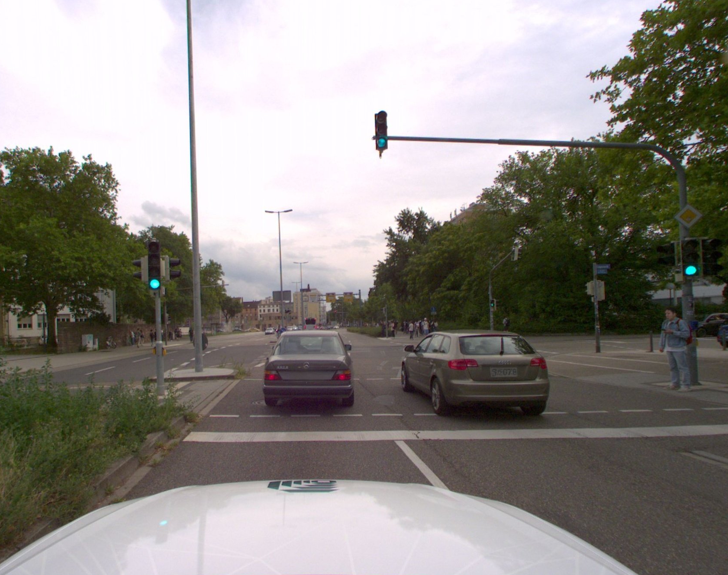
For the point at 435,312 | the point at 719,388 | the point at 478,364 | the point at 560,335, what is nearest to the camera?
the point at 478,364

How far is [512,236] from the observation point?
41.4m

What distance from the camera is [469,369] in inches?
260

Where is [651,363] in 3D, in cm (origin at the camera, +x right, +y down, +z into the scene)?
(882, 243, 1472)

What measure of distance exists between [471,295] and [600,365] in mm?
29123

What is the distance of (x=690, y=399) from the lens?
900 cm

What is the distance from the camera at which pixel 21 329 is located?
162 feet

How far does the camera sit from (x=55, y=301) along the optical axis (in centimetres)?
3158

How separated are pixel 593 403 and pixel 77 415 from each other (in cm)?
865

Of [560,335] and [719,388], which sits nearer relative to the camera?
[719,388]

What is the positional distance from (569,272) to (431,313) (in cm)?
1496

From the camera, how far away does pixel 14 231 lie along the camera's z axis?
29723 mm

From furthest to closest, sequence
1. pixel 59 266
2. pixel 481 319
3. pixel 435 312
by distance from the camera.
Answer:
pixel 435 312
pixel 481 319
pixel 59 266

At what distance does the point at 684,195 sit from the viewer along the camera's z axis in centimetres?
1651

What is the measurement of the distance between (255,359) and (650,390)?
46.2ft

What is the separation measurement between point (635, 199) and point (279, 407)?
12.7 meters

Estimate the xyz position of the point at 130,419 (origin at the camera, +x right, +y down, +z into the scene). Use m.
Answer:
(-2.82, 1.57, 4.58)

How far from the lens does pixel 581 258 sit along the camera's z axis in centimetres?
3528

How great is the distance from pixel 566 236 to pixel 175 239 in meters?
50.7

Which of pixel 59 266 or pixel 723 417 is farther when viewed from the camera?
pixel 59 266

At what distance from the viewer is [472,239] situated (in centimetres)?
4617

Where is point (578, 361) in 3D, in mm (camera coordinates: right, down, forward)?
(7447, 2682, 16305)

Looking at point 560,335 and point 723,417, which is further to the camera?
point 560,335
